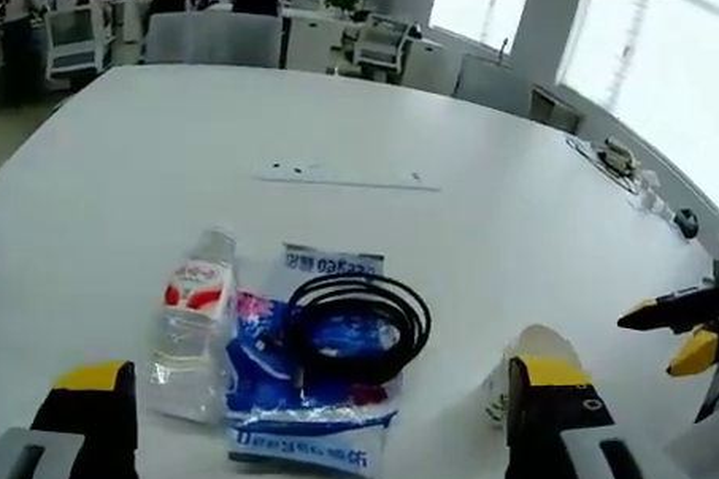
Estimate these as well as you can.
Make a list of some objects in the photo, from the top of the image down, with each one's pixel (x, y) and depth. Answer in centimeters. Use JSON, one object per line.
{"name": "office chair", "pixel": [169, 37], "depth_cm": 85.5}
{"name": "office chair", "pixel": [229, 38], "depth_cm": 91.8}
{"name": "office chair", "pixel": [76, 40], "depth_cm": 171.4}
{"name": "office chair", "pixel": [380, 45], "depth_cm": 291.2}
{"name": "office chair", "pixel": [484, 83], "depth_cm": 134.9}
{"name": "white ruler", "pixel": [276, 172], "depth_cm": 46.8}
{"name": "black coiled cable", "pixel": [362, 295], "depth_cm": 28.8}
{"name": "clear plastic bottle", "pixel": [186, 376], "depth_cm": 19.5}

